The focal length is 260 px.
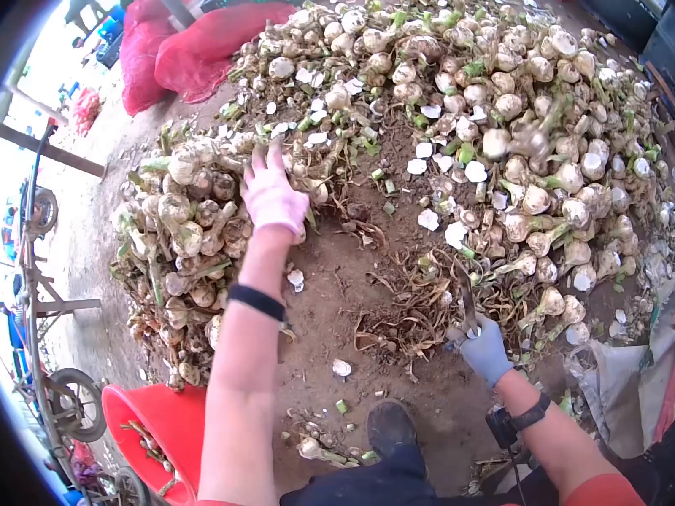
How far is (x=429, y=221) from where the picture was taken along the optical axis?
1.466 feet

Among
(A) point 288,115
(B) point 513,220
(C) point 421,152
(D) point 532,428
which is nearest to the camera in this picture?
(D) point 532,428

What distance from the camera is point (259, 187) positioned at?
0.342 m

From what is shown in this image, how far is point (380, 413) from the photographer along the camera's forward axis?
0.405 m

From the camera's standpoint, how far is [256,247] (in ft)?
0.997

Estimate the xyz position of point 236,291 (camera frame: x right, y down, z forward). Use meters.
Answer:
(-0.118, 0.044, 0.281)

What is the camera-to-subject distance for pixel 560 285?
364 millimetres

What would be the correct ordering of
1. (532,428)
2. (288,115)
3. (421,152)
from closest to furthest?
(532,428)
(421,152)
(288,115)

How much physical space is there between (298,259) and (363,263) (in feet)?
0.413

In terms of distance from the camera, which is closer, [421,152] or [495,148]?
[495,148]

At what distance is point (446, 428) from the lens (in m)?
0.398

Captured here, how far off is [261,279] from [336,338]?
0.239m

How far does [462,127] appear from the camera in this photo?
0.421 meters

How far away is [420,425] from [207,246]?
1.708ft

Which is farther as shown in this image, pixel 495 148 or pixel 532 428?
pixel 495 148

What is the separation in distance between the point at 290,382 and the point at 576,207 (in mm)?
623

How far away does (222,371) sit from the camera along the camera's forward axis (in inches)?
8.97

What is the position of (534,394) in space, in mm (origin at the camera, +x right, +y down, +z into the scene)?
(266, 203, 241)

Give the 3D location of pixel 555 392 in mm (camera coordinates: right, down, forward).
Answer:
(460, 311, 347)

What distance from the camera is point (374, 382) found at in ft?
1.466

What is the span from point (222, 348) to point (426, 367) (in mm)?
357

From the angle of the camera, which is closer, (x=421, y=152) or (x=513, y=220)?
(x=513, y=220)

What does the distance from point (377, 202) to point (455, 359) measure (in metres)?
0.334
